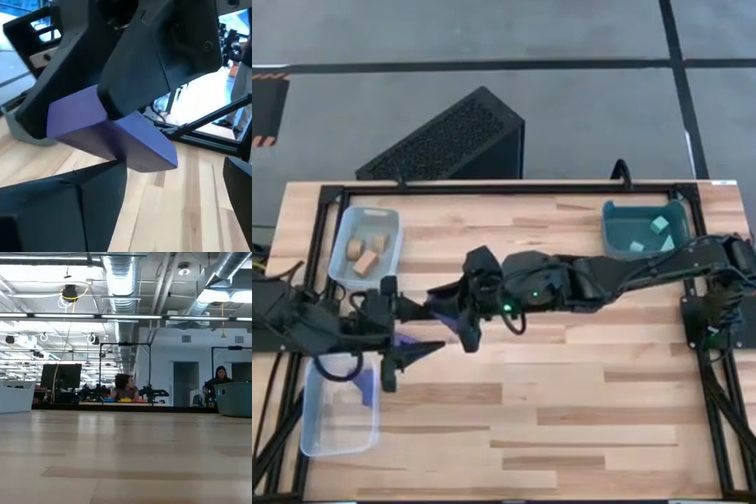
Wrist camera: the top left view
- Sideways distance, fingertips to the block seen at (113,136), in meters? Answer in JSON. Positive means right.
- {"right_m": -0.026}
